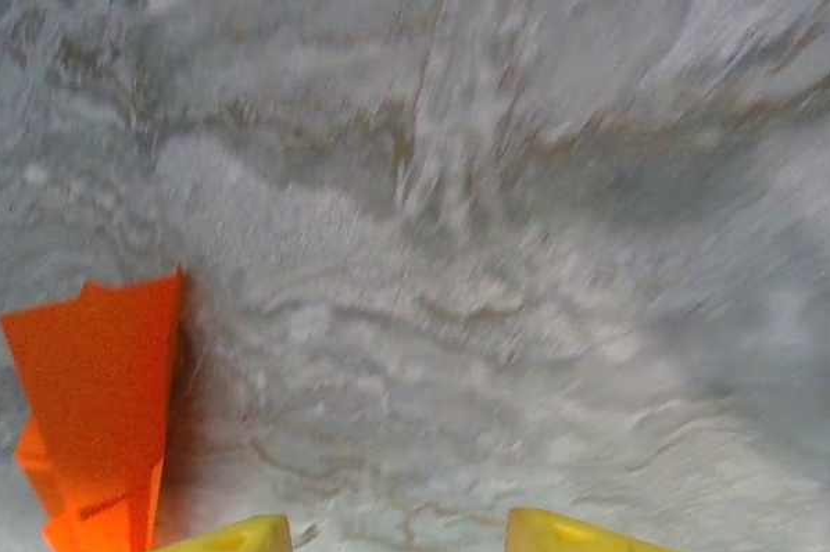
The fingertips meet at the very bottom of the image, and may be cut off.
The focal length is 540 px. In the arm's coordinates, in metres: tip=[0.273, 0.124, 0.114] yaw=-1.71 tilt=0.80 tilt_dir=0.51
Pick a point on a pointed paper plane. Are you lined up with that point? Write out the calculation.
Pointed paper plane: pixel (93, 354)
Spot straight below the gripper: (559, 480)
Gap right in the picture ~ -0.193 m
Gap up in the picture ~ 0.052 m
Picture right, in the arm's axes = (cos(yaw), sin(yaw)) = (cos(-1.71), sin(-1.71)) = (-0.139, -0.990)
Picture up, in the arm's axes = (-sin(yaw), cos(yaw)) = (0.990, -0.139)
Move = gap right * picture right + gap up * picture up = -0.193 * (-0.139, -0.990) + 0.052 * (0.990, -0.139) = (0.078, 0.184) m
Goal = tip + move = (0.273, 0.124) + (0.078, 0.184) = (0.351, 0.308) m
Distance to move = sqrt(0.078**2 + 0.184**2) = 0.200 m
Lined up (within 0.02 m)? 0.200 >= 0.02, so no
